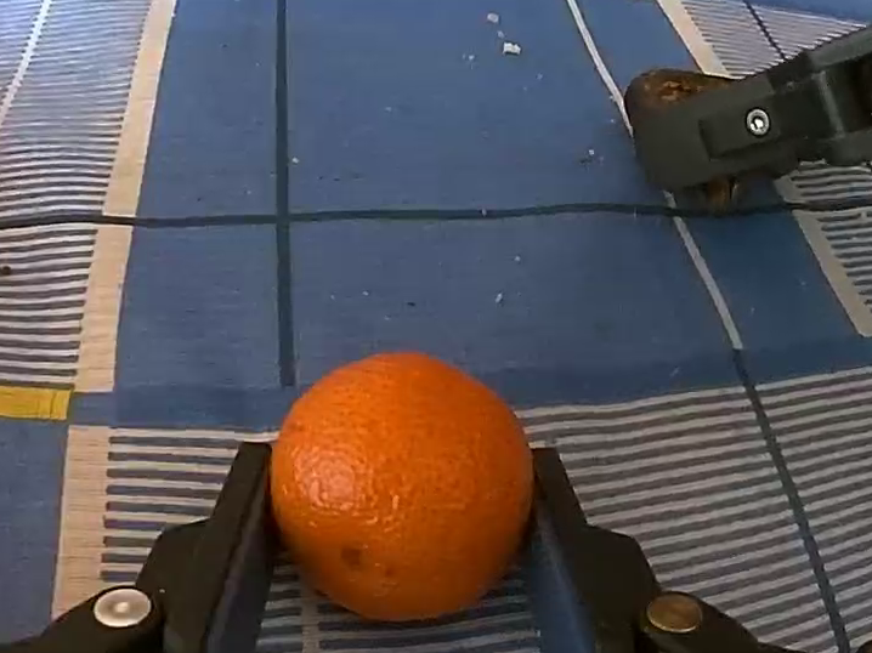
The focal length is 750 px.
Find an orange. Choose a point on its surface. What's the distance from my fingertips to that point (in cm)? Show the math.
Where the fingertips would meet: at (392, 468), depth ≈ 13.1 cm
Orange: at (402, 470), depth ≈ 9.5 cm
Forward = object depth - fingertip depth = 9.5 - 13.1 = -3.6 cm
Right of the fingertips ≈ 0.1 cm
Down from the fingertips ≈ -0.9 cm
Total distance = sqrt(forward^2 + right^2 + down^2) = sqrt((-3.6)^2 + 0.1^2 + (-0.9)^2) = 3.7 cm
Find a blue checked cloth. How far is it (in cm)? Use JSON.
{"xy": [200, 108], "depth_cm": 18.6}
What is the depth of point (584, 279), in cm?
15.9
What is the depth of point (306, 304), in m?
0.150
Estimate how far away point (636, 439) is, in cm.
13.4
